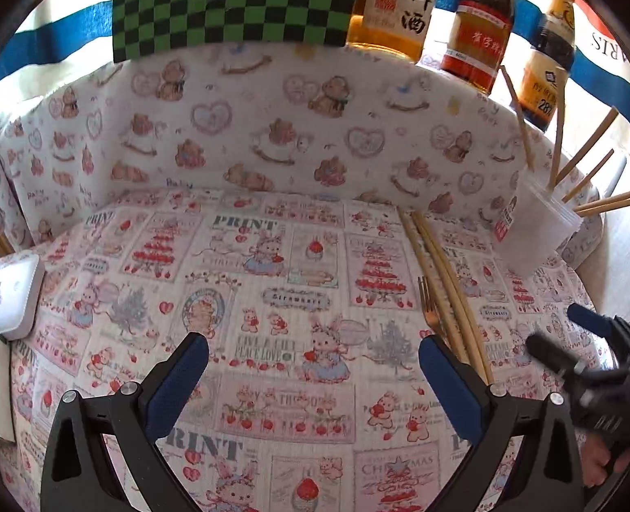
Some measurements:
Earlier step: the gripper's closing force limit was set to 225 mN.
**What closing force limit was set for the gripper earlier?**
225 mN

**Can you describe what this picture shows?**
A gripper with dark pads reaches over a pink-and-white printed cloth holding wooden sticks and a small fork, with a tilted clear cup of sticks on the right and bottles at the back.

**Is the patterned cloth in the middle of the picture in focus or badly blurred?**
in reasonably clear focus

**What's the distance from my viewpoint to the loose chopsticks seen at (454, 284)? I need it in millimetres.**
190 mm

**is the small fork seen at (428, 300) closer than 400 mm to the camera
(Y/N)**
Y

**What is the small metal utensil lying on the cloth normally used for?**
picking up food to eat

